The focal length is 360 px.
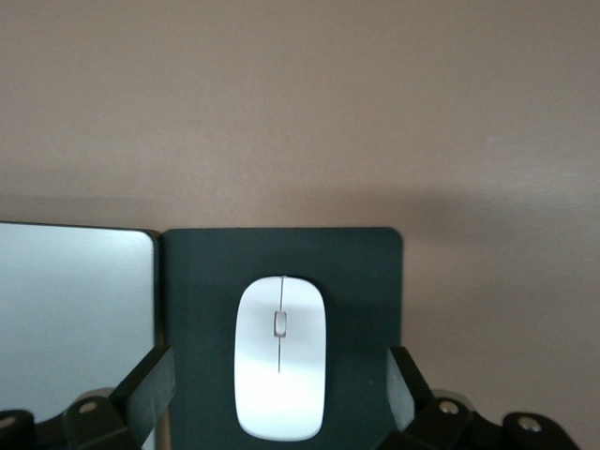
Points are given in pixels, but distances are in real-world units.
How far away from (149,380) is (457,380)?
8.06 inches

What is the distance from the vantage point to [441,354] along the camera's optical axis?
9.64 inches

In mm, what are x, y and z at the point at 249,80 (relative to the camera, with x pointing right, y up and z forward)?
(-34, 95, 231)

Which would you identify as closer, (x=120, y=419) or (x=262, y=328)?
(x=120, y=419)

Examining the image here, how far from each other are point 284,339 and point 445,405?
0.464ft

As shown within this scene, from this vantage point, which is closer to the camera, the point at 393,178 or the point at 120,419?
the point at 120,419

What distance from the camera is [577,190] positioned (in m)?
0.231

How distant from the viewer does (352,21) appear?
0.740 feet

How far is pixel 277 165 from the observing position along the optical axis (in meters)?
0.236

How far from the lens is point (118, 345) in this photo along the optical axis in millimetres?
240

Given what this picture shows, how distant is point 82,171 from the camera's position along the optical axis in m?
0.241

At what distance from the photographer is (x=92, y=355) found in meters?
0.242

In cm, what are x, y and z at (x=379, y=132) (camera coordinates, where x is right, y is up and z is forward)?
(4.9, 6.2, 23.2)

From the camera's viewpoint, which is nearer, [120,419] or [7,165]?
[120,419]

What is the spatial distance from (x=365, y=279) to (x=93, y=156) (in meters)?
0.198

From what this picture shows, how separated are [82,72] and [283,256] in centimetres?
17.7

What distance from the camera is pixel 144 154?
238 millimetres
